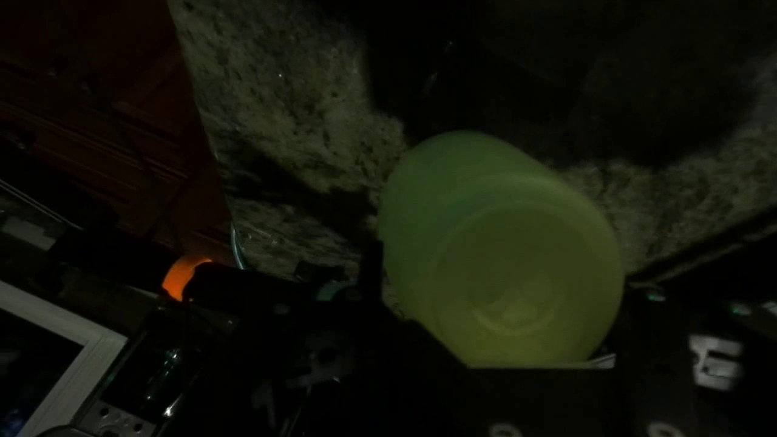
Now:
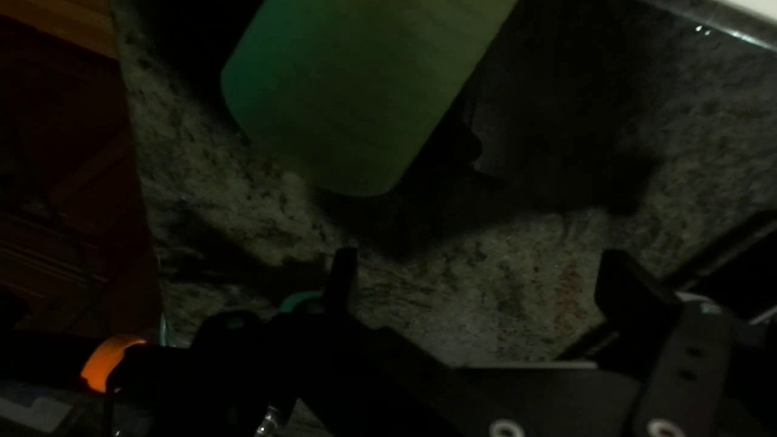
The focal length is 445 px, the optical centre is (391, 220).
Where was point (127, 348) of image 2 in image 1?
[196, 266]
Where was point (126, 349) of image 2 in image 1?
[196, 267]
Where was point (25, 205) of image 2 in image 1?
[112, 103]
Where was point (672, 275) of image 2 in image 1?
[718, 235]
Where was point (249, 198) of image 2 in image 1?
[295, 133]
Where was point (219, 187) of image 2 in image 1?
[268, 121]
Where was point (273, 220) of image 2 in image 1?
[318, 153]
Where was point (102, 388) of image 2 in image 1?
[179, 298]
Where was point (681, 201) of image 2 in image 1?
[734, 168]
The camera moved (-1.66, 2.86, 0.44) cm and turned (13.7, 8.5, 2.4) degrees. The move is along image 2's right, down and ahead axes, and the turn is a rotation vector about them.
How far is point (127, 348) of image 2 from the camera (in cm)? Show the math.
Same point in image 1: (196, 266)
Lens distortion: small
Corrected for the turn = (196, 266) rotated by (-13.7, -8.5, -2.4) degrees = (100, 399)
Shift in y = 399 - 348 = 51 px
Pixels from centre = 399 - 220 = 179 px
Depth = (focal length * move down - pixels from centre * move ahead) / shift = (445 * 2.86 - 179 * 0.44) / 51 = (1272.7 - 78.76) / 51 = 1193.94 / 51 = 23.4 cm
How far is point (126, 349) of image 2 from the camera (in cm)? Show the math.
Same point in image 1: (196, 267)
Lens distortion: small
Corrected for the turn = (196, 267) rotated by (-13.7, -8.5, -2.4) degrees = (100, 400)
Shift in y = 400 - 349 = 51 px
Pixels from centre = 400 - 220 = 180 px
Depth = (focal length * move down - pixels from centre * move ahead) / shift = (445 * 2.86 - 180 * 0.44) / 51 = (1272.7 - 79.2) / 51 = 1193.5 / 51 = 23.4 cm
